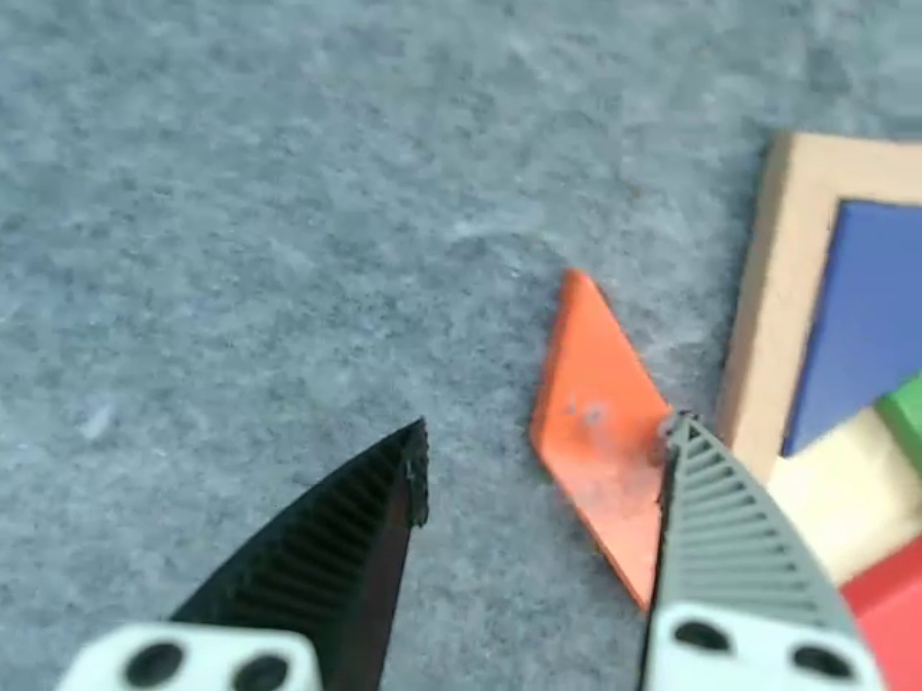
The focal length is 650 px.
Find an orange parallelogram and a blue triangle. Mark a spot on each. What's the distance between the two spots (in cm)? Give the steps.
Orange parallelogram: pixel (600, 409), depth ≈ 12.1 cm
Blue triangle: pixel (866, 337), depth ≈ 11.8 cm
Offset across the image ≈ 4.9 cm
Depth offset = 12.1 - 11.8 = 0.3 cm
Straight-line distance = √(offset across the image² + depth offset²) = √(4.9² + 0.3²) = 4.9 cm
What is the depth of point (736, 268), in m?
0.123
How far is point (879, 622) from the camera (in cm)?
13.3
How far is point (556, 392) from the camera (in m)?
0.119
